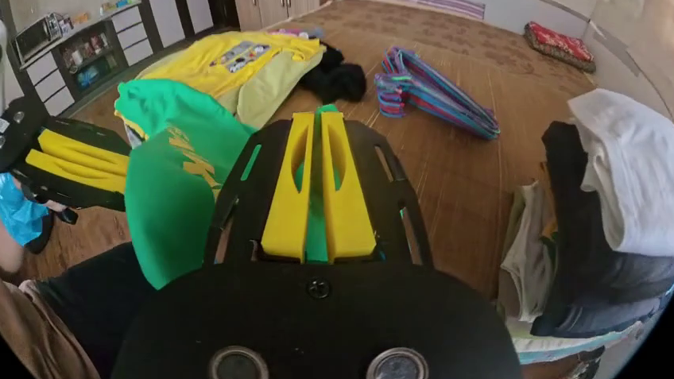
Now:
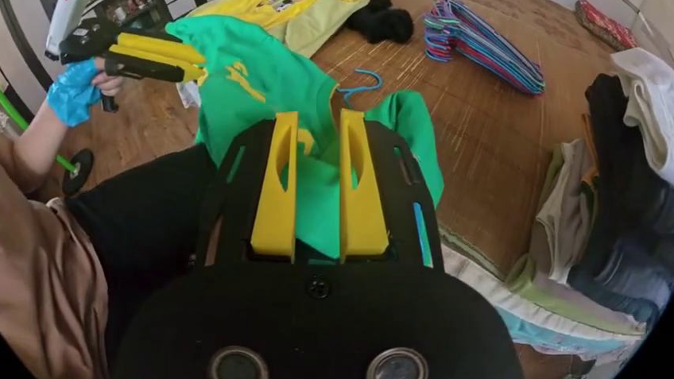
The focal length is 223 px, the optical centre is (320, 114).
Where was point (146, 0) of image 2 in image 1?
[103, 44]
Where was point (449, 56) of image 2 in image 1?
[403, 111]
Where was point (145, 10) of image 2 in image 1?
[102, 55]
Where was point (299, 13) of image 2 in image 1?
[251, 76]
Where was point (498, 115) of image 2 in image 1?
[456, 167]
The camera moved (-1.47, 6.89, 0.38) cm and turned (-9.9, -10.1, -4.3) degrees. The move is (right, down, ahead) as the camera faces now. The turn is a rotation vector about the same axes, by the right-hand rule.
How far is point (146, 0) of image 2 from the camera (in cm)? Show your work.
Match in image 1: (103, 44)
Lens distortion: too large to triangulate
Estimated depth ≈ 221.4 cm
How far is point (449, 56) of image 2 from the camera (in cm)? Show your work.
Match in image 1: (403, 111)
Lens distortion: too large to triangulate
Estimated depth ≈ 51.3 cm
